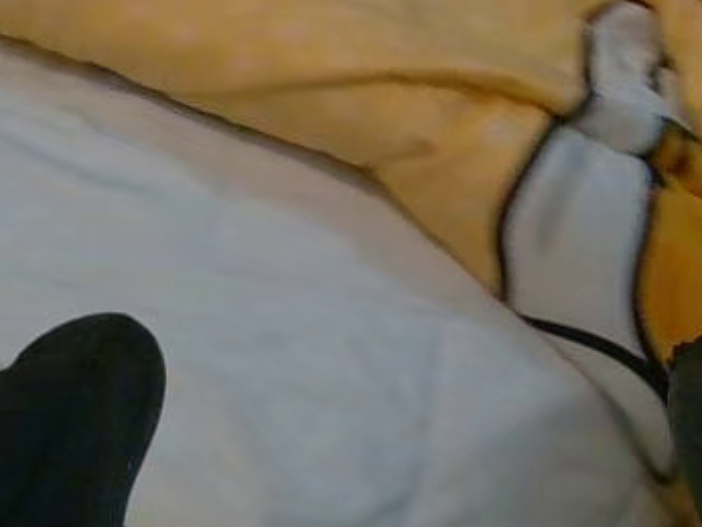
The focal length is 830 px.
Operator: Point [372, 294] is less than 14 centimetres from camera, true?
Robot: No.
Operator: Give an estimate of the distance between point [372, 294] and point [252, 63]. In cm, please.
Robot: 10.5 centimetres.
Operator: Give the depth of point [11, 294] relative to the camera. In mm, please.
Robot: 289 millimetres.
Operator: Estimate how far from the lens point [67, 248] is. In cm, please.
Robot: 30.6 centimetres.
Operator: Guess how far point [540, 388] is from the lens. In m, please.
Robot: 0.311 metres.
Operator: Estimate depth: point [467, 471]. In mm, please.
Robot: 292 millimetres.
